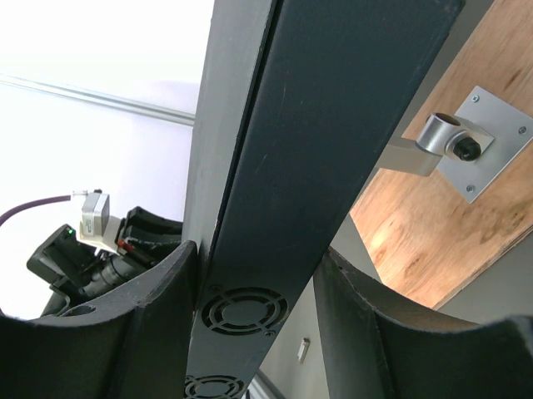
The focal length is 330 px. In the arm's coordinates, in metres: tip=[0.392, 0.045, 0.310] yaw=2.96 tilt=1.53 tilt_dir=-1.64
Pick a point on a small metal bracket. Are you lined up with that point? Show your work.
Small metal bracket: at (505, 124)
Spot straight below the gripper: (258, 246)
Gap right in the picture ≈ 0.005 m
Gap up in the picture ≈ 0.187 m
Picture right, in the arm's axes = (cos(yaw), sin(yaw)) = (cos(2.96), sin(2.96)) = (-0.984, 0.181)
Picture up, in the arm's axes = (-sin(yaw), cos(yaw)) = (-0.181, -0.984)
Move = gap right × picture right + gap up × picture up = 0.005 × (-0.984, 0.181) + 0.187 × (-0.181, -0.984) = (-0.039, -0.183) m
Target = tip + move = (0.392, 0.045) + (-0.039, -0.183) = (0.353, -0.138) m
Distance to move = √((-0.039)² + (-0.183)²) = 0.187 m
Lined up (within 0.02 m)? 0.187 ≥ 0.02, so no
